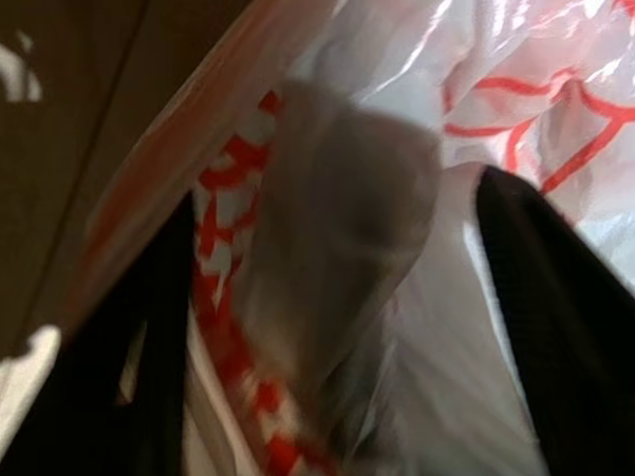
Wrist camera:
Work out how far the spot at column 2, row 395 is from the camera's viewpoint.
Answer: The spot at column 2, row 395 is at a depth of 363 mm.
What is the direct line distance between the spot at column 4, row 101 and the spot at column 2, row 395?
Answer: Going straight from the spot at column 4, row 101 to the spot at column 2, row 395 covers 158 mm.
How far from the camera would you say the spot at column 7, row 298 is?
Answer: From the lens, the spot at column 7, row 298 is about 357 mm away.
